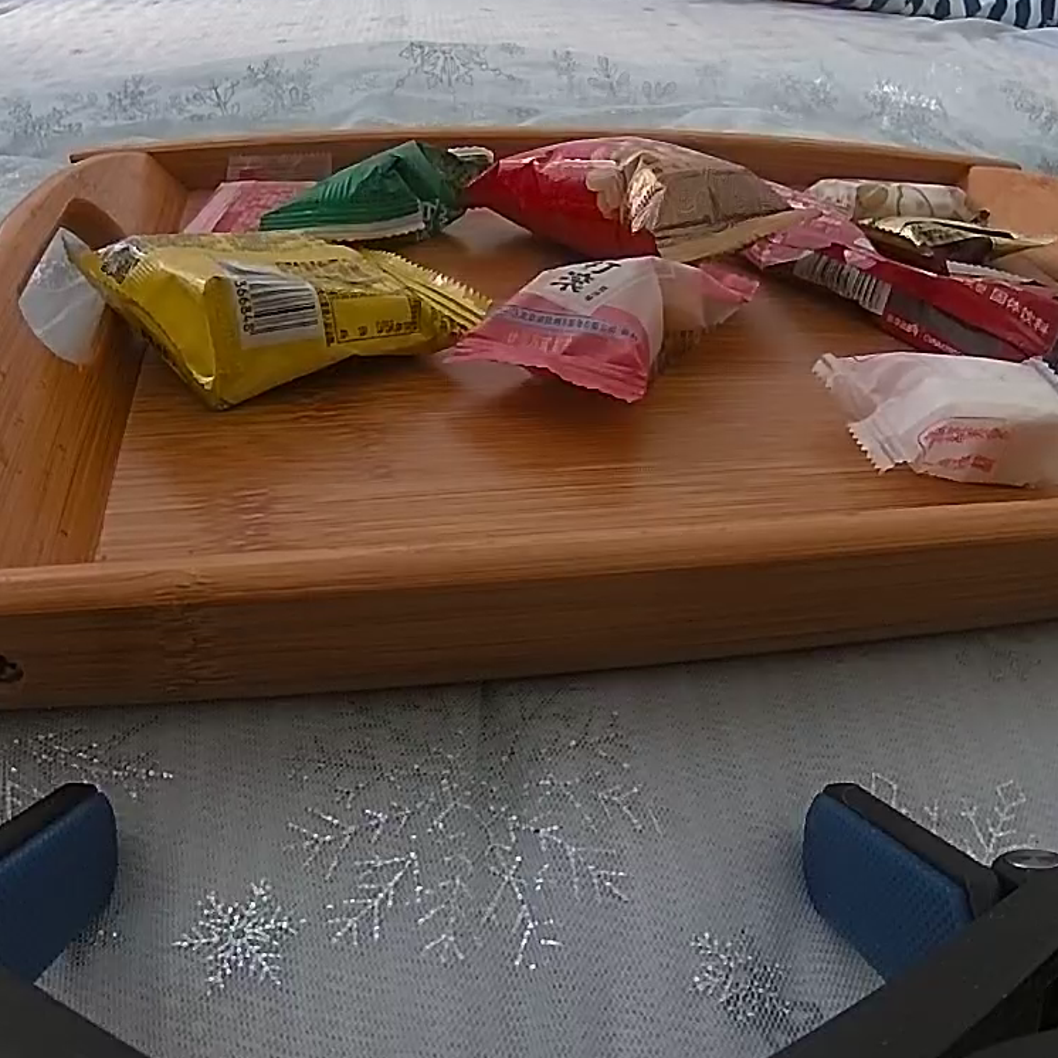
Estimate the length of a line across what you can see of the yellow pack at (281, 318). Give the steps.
Real span ≈ 8.0 cm
Endpoints: (134, 324), (487, 310)
Apparent span = √((487 − 134)² + (324 − 310)²) = 353 px
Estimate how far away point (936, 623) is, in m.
0.179
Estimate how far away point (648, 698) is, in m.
0.168
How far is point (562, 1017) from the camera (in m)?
0.122
